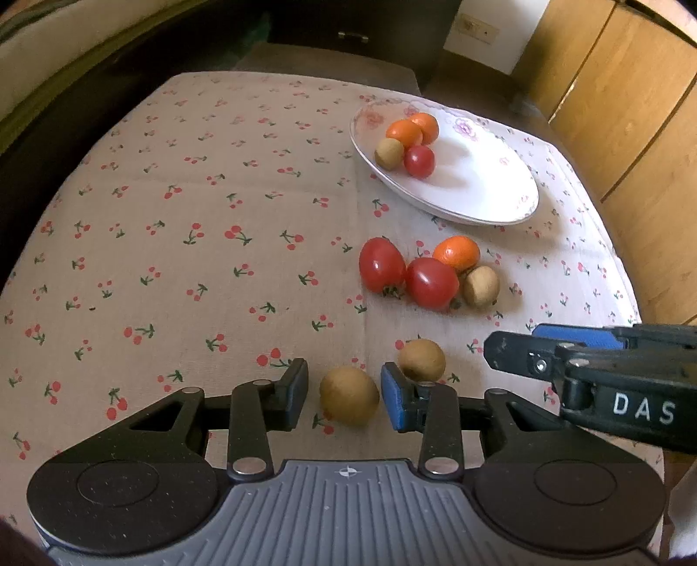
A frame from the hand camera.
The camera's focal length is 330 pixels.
To put the white floral plate at (480, 181) at the tan fruit at (349, 395), which way in the frame must it move? Answer with up or down.
Down

Judging by the image, which way, down or up, should the tan fruit at (349, 395) go to reach the cherry-print cloth at (197, 252)?
Up

From the white floral plate at (480, 181), in which camera directions and by how much does the orange at (458, 252) lie? Left/right, up/down, forward/back please. I need it in cm.
Left 5.8 centimeters, down 8.4 centimeters, back 8.5 centimeters

